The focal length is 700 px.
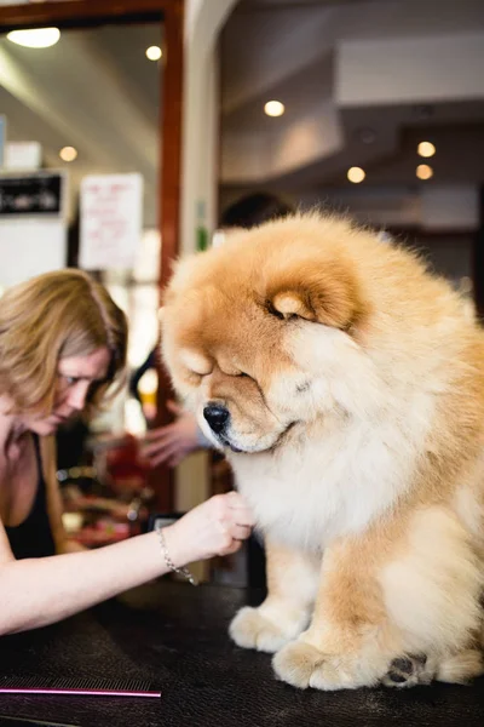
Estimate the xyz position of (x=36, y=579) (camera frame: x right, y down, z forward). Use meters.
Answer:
(-0.30, 0.32, 1.03)

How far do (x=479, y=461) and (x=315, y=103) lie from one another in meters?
4.57

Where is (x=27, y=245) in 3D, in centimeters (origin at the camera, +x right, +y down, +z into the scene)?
(-79, -43, 258)

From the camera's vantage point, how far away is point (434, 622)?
92 centimetres

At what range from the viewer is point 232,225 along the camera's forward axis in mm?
1718

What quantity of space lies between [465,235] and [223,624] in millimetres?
6230

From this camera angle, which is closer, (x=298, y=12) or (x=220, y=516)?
(x=220, y=516)

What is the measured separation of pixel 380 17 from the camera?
12.2 feet

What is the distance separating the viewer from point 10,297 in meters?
1.32

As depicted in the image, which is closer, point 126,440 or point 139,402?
point 139,402

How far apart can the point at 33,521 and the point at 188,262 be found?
0.67 m

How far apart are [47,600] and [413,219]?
252 inches

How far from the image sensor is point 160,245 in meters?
2.31

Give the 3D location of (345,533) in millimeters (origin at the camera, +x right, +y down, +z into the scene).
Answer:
(139, 228, 945)

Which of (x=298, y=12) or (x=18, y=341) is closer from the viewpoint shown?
(x=18, y=341)

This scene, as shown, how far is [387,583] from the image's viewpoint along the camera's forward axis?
0.93 m

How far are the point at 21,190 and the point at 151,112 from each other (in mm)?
555

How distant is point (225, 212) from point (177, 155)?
1.94 feet

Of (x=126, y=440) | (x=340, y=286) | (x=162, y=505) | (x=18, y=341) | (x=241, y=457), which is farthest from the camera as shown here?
(x=126, y=440)

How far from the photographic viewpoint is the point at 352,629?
932 mm

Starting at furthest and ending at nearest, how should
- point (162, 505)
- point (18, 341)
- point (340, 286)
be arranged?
point (162, 505), point (18, 341), point (340, 286)

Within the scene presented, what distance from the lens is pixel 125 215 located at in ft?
8.14

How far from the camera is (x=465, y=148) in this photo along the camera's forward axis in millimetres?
5430
